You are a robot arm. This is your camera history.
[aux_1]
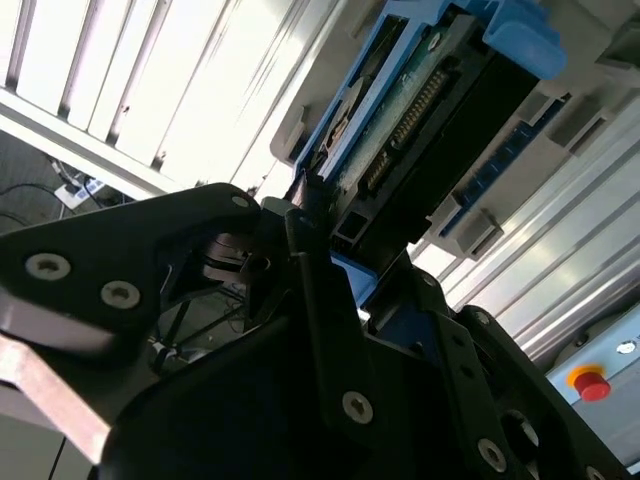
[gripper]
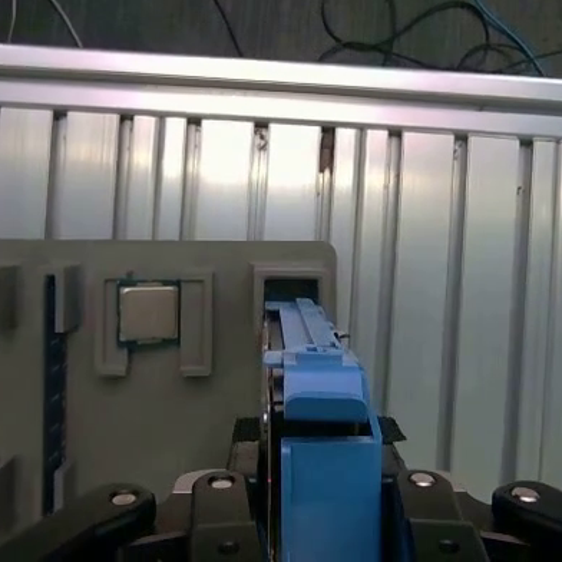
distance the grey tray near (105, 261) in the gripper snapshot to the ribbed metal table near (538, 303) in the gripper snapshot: 0.257 m
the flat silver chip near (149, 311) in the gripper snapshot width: 0.032 m
